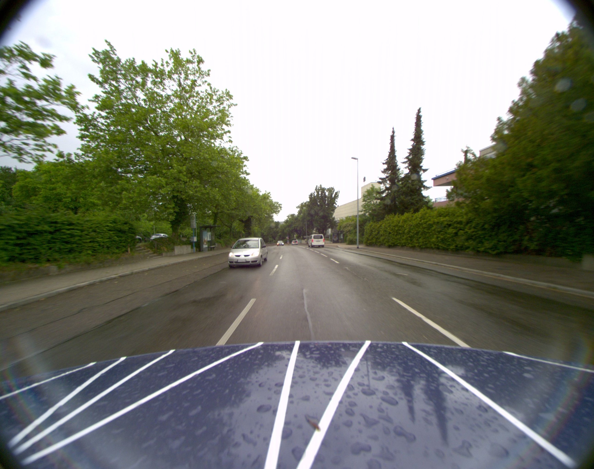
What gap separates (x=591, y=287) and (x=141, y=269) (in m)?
16.6

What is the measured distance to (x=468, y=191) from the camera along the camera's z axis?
9074 mm

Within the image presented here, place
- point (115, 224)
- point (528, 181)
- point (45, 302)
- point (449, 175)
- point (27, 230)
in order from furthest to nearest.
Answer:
point (449, 175) → point (115, 224) → point (27, 230) → point (528, 181) → point (45, 302)

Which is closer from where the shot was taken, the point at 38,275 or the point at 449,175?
the point at 38,275

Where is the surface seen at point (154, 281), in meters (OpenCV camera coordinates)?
(-5.70, 1.75, 8.28)

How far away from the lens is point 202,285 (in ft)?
24.3

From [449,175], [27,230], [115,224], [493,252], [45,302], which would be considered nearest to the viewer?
[45,302]

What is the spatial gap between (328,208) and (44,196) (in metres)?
47.6

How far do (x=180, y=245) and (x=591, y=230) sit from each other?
893 inches

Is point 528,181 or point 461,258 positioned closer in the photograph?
point 528,181

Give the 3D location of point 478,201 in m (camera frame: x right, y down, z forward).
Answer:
(8.02, -1.58, 9.29)

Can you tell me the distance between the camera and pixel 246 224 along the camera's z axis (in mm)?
44100

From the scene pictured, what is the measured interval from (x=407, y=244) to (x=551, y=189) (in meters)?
12.4

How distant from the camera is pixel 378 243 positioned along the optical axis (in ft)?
76.8

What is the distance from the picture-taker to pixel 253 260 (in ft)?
34.0

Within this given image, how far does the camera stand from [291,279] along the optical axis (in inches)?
307

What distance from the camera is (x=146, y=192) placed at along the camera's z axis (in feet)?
41.6

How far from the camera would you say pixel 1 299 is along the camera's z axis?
555 cm

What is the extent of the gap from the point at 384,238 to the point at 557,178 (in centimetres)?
1599

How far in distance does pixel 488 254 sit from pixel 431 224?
4261 mm

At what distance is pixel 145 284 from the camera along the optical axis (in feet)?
25.3

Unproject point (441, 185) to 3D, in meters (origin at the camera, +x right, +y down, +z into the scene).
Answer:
(17.20, -6.13, 25.07)
